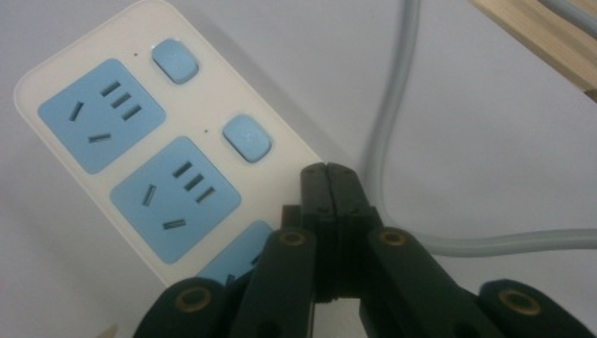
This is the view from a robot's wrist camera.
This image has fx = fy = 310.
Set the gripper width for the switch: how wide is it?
1.3 cm
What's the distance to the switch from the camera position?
11.5 cm
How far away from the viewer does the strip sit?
11.1 cm
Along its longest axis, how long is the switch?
1.9 cm
